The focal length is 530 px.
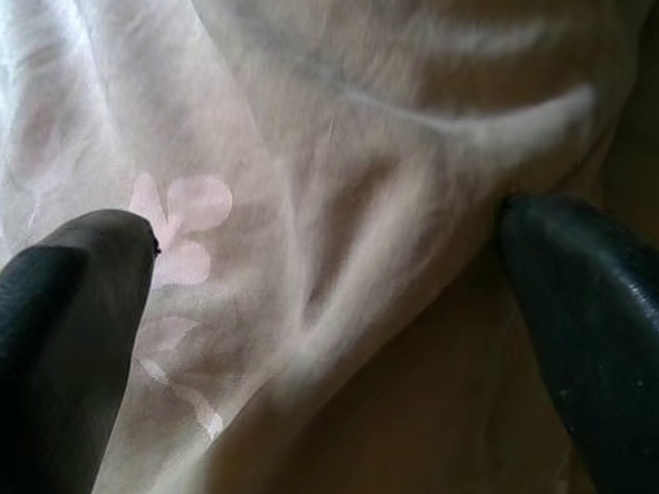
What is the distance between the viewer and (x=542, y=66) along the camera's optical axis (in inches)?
4.33

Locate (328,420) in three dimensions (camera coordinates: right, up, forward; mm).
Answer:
(0, -34, 99)

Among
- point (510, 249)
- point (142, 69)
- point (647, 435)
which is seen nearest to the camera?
point (647, 435)

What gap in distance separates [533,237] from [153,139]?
3.82 inches

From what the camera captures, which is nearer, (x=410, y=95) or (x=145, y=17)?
(x=410, y=95)

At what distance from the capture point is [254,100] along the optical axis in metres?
0.122

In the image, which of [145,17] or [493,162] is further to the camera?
[145,17]

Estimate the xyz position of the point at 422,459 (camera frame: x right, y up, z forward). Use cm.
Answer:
(1.9, -4.3, 10.4)

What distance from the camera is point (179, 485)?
97mm

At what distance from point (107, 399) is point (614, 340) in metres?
0.073

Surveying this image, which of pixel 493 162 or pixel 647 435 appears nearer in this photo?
pixel 647 435

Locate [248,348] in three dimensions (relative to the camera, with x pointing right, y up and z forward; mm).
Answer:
(-16, -20, 104)

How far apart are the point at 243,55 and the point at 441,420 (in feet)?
0.315

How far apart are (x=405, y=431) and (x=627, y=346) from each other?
5.1cm

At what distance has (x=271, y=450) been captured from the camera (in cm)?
9.7

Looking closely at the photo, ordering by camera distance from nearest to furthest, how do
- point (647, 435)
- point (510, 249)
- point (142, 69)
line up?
point (647, 435), point (510, 249), point (142, 69)

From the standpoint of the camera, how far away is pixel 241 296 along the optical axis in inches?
4.28

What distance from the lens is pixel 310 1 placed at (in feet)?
0.396

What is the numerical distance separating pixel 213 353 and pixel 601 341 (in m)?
0.072

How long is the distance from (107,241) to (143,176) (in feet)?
0.188

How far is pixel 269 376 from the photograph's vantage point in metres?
0.099

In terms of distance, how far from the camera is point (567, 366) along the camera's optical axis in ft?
0.253

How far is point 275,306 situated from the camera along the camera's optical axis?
10.4 cm
